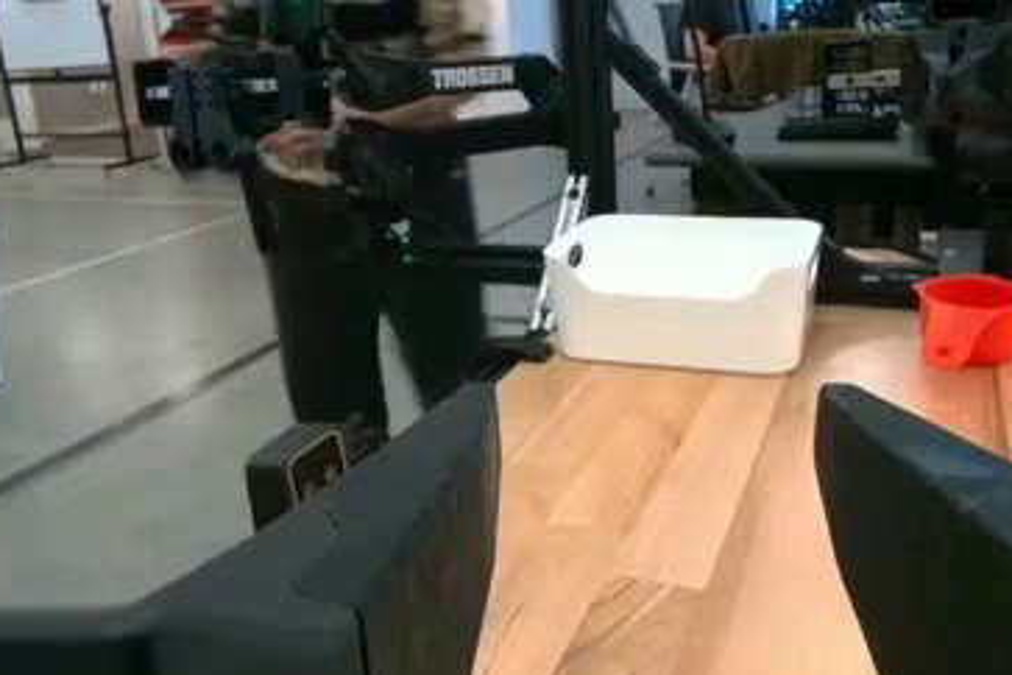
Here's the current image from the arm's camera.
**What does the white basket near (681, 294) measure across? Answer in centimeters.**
about 18.5 cm

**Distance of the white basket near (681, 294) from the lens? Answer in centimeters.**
about 63.0 cm

